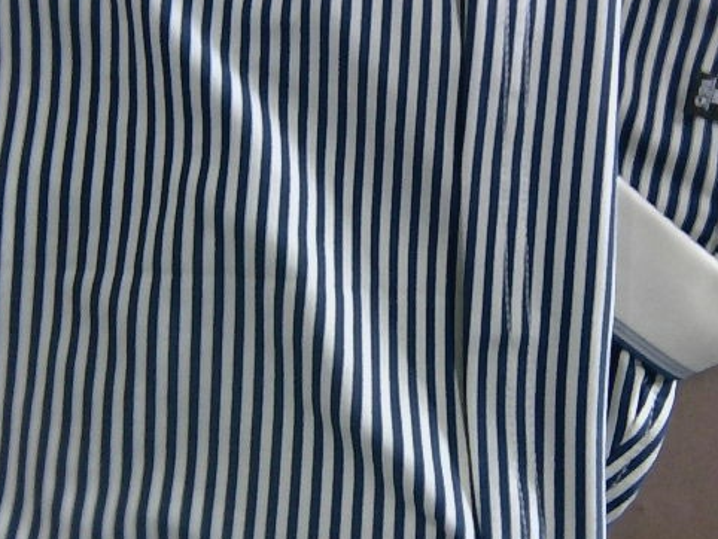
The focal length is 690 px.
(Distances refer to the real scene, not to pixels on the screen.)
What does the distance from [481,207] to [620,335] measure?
0.059 meters

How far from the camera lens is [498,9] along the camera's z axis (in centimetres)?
20.5

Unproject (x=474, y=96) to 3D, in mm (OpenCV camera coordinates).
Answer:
(35, -53, 206)

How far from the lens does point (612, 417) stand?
214 mm

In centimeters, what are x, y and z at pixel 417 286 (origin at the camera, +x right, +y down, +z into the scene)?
(1.8, 0.5, 21.5)

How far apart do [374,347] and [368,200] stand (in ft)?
0.150

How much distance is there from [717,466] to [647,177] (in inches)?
3.84

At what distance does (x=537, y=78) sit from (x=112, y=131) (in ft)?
0.427

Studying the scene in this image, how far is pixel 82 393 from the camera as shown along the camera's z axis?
211 mm

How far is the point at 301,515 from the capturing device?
0.690 feet

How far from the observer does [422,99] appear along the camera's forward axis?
0.684 feet

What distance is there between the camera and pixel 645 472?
0.707ft

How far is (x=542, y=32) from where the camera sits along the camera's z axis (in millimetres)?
205

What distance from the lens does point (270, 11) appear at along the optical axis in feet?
0.688

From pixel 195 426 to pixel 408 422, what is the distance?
6.4 centimetres

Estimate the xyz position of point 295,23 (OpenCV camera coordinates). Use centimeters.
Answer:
(-2.0, -7.6, 21.0)

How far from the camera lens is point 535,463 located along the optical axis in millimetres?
210

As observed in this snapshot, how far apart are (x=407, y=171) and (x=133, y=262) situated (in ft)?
0.287
